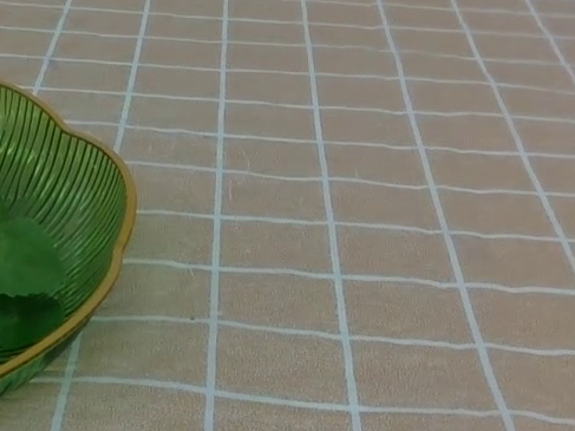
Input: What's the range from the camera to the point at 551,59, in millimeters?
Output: 652 millimeters
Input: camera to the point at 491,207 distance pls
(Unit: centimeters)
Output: 49.3 centimeters
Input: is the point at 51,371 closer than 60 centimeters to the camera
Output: Yes
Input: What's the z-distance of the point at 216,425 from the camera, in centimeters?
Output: 34.2 centimeters
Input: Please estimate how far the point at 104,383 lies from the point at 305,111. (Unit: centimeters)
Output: 24.4 centimeters
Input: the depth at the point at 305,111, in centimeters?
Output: 55.9 centimeters
